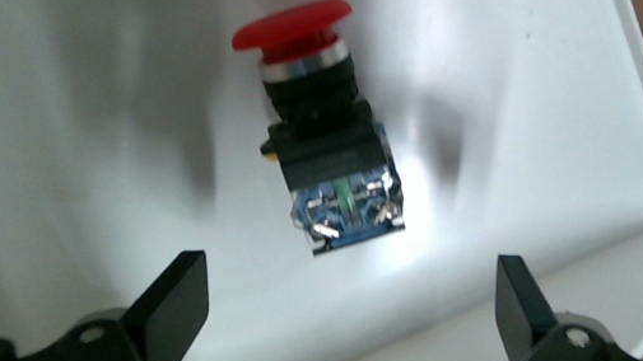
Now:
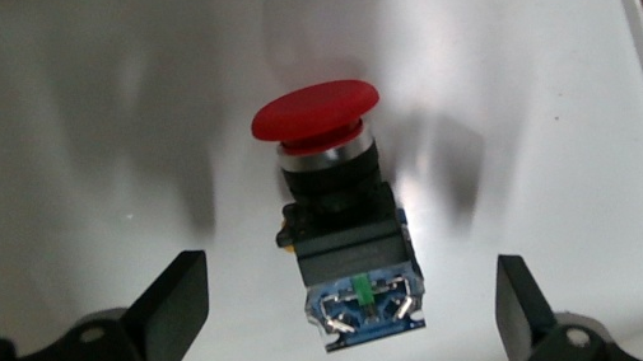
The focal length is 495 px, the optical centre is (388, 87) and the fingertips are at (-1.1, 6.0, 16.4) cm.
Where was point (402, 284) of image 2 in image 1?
[382, 189]
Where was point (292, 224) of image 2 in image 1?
[276, 137]
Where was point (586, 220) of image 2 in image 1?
[561, 138]
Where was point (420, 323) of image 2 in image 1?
[400, 226]
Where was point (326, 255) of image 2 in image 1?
[307, 162]
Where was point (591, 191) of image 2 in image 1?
[565, 108]
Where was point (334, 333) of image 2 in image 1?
[320, 239]
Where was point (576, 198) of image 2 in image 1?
[551, 117]
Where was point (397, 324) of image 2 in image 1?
[379, 228]
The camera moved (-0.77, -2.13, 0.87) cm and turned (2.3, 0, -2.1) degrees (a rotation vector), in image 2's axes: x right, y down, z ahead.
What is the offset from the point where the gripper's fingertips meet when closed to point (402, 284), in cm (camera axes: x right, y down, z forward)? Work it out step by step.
Match in image 1: (382, 189)
Lens distortion: small
Without the rotation = (382, 189) rotated by (-2.3, 0, 2.1) degrees = (378, 210)
Parallax in y = 210 - 284 = -74 px
Pixels from centre = 210 - 87 = 123 px
Depth = (focal length * move down - pixels from centre * move ahead) / parallax = (495 * (-2.13) - 123 * 0.87) / (-74) = (-1054.35 - 107.01) / (-74) = -1161.36 / (-74) = 15.7 cm
Right of the camera = (x - centre x) * depth / focal length = (402 - 388) * 15.7 / 495 = 0.4 cm
Down from the camera = (y - centre y) * depth / focal length = (284 - 87) * 15.7 / 495 = 6.2 cm
From the fingertips = (right, down, depth) - fingertips = (0.4, 6.2, 15.7) - (-1.1, 6.0, 16.4) = (1.5, 0.2, -0.7) cm
Between the fingers? yes
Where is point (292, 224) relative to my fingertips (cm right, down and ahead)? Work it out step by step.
Match in image 1: (276, 137)
Lens distortion: small
Without the rotation = (276, 137) rotated by (-2.3, 0, 2.1) degrees = (273, 153)
Parallax in y = 153 - 224 = -71 px
Pixels from centre = 153 - 87 = 66 px
Depth = (focal length * move down - pixels from centre * move ahead) / parallax = (495 * (-2.13) - 66 * 0.87) / (-71) = (-1054.35 - 57.42) / (-71) = -1111.77 / (-71) = 15.7 cm
Right of the camera = (x - centre x) * depth / focal length = (292 - 388) * 15.7 / 495 = -3.0 cm
Down from the camera = (y - centre y) * depth / focal length = (224 - 87) * 15.7 / 495 = 4.3 cm
From the fingertips = (right, down, depth) - fingertips = (-3.0, 4.3, 15.7) - (-1.1, 6.0, 16.4) = (-1.9, -1.7, -0.7) cm
Between the fingers? maybe
